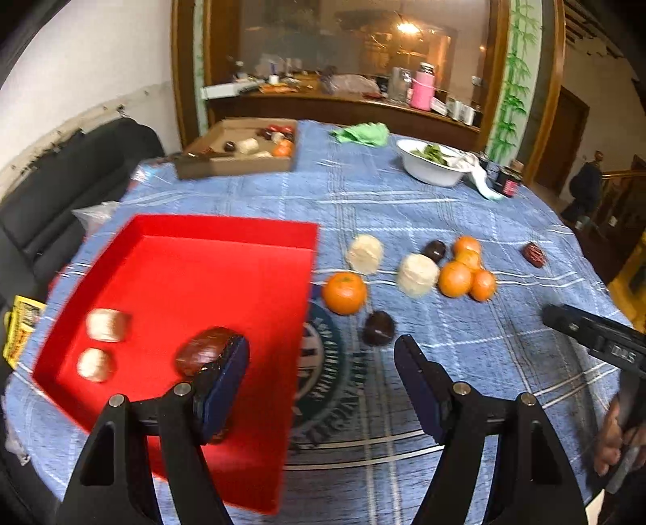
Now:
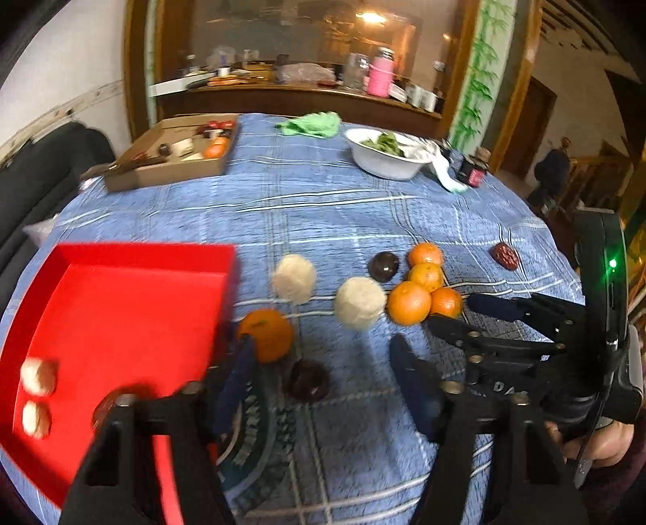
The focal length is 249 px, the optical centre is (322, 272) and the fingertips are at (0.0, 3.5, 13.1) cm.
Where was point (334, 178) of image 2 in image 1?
[389, 181]
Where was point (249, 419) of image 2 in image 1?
[328, 360]
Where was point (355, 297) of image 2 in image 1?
[415, 267]
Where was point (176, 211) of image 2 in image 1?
[253, 198]
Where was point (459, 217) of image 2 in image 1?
[494, 219]
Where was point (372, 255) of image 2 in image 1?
[423, 244]
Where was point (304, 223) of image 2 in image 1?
[368, 215]
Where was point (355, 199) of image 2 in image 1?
[408, 199]
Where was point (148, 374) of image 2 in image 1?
[234, 322]
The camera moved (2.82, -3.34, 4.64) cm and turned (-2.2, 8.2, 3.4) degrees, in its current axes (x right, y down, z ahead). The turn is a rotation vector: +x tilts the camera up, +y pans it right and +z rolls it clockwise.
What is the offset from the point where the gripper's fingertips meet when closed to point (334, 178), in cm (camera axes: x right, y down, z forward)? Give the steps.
Match in image 1: (389, 181)
Lens distortion: too large to triangulate
Estimated depth: about 33.0 cm
Right of the camera: about 1.6 cm
Down from the camera: about -13.1 cm
Offset = (right, down, depth) - fingertips = (1.6, -13.1, 33.0) - (0.0, 3.5, 13.1) = (1.6, -16.6, 19.9) cm
Between the fingers? no
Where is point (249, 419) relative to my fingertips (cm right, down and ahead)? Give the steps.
Match in image 1: (328, 360)
Lens distortion: too large to triangulate
Estimated depth: about 13.0 cm
Right of the camera: about -4.5 cm
Down from the camera: about 9.1 cm
Offset = (right, down, depth) - fingertips = (-4.5, 9.1, 13.0) - (0.0, 3.5, 13.1) = (-4.5, 5.6, -0.1) cm
Between the fingers? no
